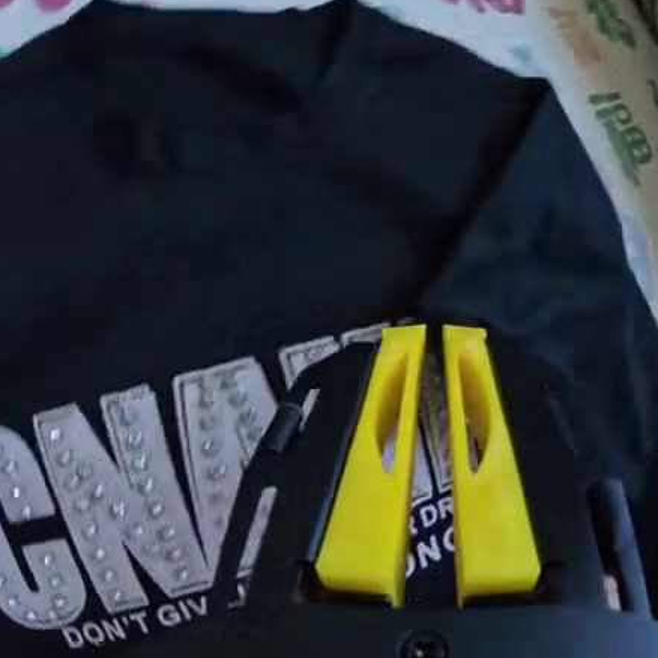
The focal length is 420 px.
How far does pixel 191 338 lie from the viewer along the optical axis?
0.717 ft

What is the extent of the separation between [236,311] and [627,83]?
0.594 meters

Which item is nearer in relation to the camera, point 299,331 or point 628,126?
point 299,331

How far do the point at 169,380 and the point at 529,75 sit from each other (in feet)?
1.392

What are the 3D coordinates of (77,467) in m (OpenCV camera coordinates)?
(-0.129, 0.067, 0.191)

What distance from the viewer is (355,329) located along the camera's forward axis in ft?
0.783

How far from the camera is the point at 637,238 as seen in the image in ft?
1.188

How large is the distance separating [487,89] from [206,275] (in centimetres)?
28.5

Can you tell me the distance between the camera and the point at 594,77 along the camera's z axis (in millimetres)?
395

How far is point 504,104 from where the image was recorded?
318mm

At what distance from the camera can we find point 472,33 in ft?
1.107

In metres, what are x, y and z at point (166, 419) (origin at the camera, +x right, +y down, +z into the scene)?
(-0.083, 0.044, 0.206)

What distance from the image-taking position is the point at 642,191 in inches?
15.01

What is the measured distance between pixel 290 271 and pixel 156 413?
104 millimetres

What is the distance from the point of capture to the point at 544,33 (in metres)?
0.379

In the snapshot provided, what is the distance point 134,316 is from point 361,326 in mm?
124

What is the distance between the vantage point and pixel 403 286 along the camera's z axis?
248 mm

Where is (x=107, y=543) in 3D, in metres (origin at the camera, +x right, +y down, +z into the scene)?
(-0.116, 0.104, 0.187)

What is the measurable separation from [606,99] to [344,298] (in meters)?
0.443
